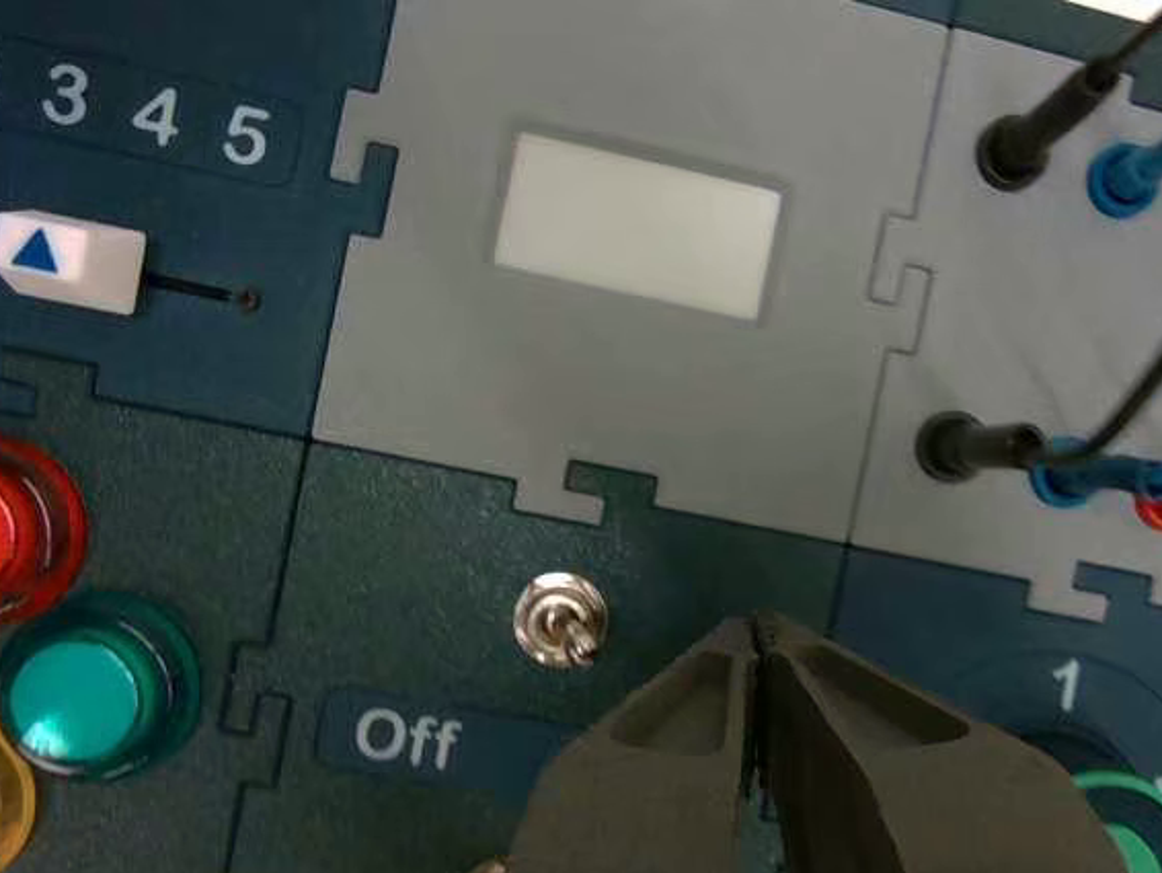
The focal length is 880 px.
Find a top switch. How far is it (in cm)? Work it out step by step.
Position in the image: (563, 619)
Edge pixels: (554, 669), (565, 571)
Apparent span = √((565 - 554)² + (669 - 571)²) = 99 px
Physical span ≈ 1.8 cm
Depth = focal length · physical span / apparent span = 880 · 1.8 / 99 = 16.0 cm
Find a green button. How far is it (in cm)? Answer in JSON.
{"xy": [93, 689], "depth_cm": 14.5}
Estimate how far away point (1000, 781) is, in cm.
8.0
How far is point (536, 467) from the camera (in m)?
0.159
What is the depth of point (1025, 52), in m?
0.166
